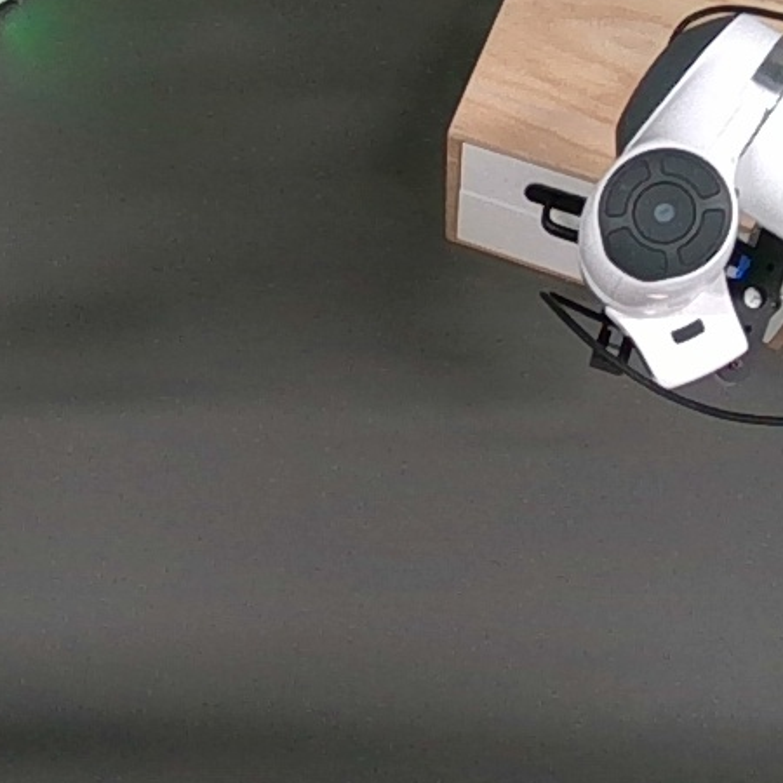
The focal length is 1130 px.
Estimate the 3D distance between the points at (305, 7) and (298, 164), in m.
0.191
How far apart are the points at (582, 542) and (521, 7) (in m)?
0.484
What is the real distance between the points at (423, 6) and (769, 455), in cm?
60.2
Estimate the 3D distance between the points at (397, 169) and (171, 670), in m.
0.549
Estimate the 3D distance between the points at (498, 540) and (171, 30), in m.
0.664
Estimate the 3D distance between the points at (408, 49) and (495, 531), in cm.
53.0
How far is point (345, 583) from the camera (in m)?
1.041
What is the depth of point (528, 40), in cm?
98.4
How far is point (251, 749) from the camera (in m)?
0.995
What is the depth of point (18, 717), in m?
1.010
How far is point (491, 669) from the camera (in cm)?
100.9
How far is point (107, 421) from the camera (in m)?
1.105
